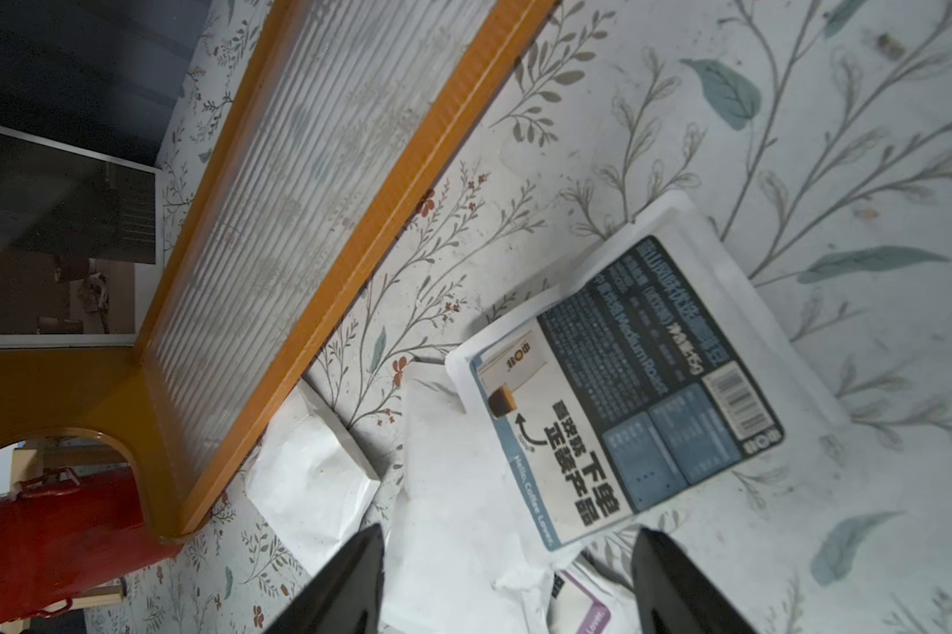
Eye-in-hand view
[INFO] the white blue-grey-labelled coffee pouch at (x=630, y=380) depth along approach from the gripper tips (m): 0.059
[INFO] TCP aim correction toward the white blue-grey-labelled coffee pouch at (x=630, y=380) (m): right by 0.042, then up by 0.008
